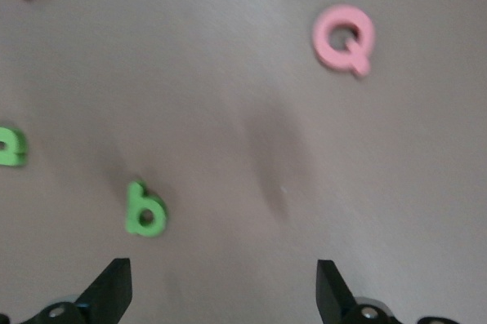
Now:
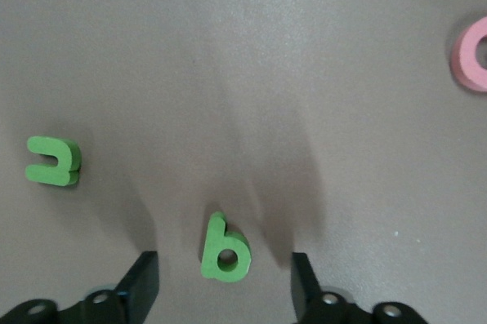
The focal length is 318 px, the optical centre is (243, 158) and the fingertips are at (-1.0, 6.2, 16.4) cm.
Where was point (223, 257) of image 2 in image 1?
[145, 217]
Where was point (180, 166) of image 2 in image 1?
[105, 144]
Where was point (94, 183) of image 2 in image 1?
[38, 162]
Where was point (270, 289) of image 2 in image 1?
[184, 242]
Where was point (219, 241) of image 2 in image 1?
[138, 202]
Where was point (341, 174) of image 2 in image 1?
[234, 143]
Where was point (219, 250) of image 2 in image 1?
[139, 210]
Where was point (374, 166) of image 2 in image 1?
[260, 133]
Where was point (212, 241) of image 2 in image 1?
[132, 203]
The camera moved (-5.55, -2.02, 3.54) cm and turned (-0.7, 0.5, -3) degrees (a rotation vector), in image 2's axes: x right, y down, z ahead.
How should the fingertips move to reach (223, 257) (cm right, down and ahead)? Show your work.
In image 1: (145, 217)
Lens distortion: small
Without the rotation = (145, 217) rotated by (0.7, -0.5, 3) degrees = (139, 208)
Shift in x = 139 − 223 = -84 px
Pixels from centre = 139 − 243 = -104 px
Depth = (focal length × move right − pixels from centre × move ahead) / shift = (318 × (-5.55) − (-104) × 3.54) / (-84) = (-1764.9 − (-368.16)) / (-84) = -1396.74 / (-84) = 16.6 cm
Right of the camera = (x − centre x) × depth / focal length = (223 − 243) × 16.6 / 318 = -1.0 cm
Down from the camera = (y − centre y) × depth / focal length = (257 − 158) × 16.6 / 318 = 5.2 cm
From the fingertips = (right, down, depth) − fingertips = (-1.0, 5.2, 16.6) − (-1.0, 6.2, 16.4) = (0.0, -1.0, 0.2) cm
Between the fingers? maybe
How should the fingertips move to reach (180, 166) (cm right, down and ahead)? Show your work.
In image 1: (105, 144)
Lens distortion: small
Without the rotation = (105, 144) rotated by (0.7, -0.5, 3) degrees = (103, 133)
Shift in x = 103 − 180 = -77 px
Pixels from centre = 103 − 243 = -140 px
Depth = (focal length × move right − pixels from centre × move ahead) / shift = (318 × (-5.55) − (-140) × 3.54) / (-77) = (-1764.9 − (-495.6)) / (-77) = -1269.3 / (-77) = 16.5 cm
Right of the camera = (x − centre x) × depth / focal length = (180 − 243) × 16.5 / 318 = -3.3 cm
Down from the camera = (y − centre y) × depth / focal length = (166 − 158) × 16.5 / 318 = 0.4 cm
From the fingertips = (right, down, depth) − fingertips = (-3.3, 0.4, 16.5) − (-1.0, 6.2, 16.4) = (-2.3, -5.8, 0.1) cm
Between the fingers? no
